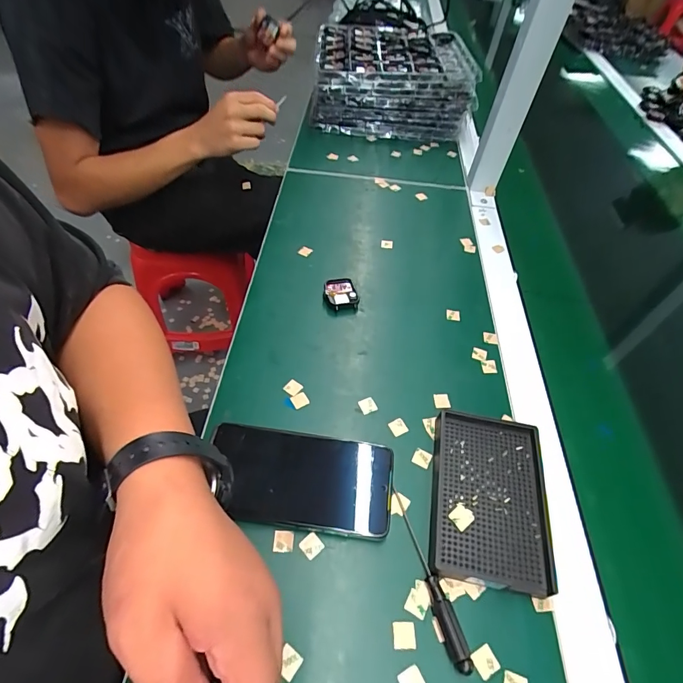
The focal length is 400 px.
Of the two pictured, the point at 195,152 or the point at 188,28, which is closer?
the point at 195,152

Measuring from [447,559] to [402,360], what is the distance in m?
0.198

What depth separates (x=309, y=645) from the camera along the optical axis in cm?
28.4

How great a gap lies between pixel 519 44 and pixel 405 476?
0.563 m

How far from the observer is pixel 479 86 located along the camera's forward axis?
0.694m

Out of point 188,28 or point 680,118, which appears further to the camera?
point 680,118

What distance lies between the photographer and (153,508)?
215 mm

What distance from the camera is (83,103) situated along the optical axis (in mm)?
632

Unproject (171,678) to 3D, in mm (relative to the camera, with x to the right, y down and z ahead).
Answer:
(-77, 152, 182)

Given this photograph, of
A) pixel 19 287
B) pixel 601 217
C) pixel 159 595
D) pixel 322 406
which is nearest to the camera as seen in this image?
pixel 159 595

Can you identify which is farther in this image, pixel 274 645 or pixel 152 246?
pixel 152 246

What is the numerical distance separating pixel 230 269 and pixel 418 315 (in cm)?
60.6

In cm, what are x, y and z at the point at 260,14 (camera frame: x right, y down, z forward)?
(-14.6, -59.2, 73.0)

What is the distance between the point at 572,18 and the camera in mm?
1268

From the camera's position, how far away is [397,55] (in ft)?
2.294

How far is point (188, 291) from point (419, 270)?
111.1 centimetres

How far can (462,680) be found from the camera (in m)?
0.276

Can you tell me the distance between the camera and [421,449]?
0.376m

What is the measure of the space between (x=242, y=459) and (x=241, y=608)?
16.8 centimetres

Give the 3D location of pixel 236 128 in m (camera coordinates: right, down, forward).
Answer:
(-0.169, -0.344, 0.650)

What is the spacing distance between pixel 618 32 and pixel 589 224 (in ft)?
1.905

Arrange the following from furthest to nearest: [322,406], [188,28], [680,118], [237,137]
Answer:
[680,118] → [188,28] → [237,137] → [322,406]

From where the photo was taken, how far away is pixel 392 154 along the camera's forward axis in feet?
2.353
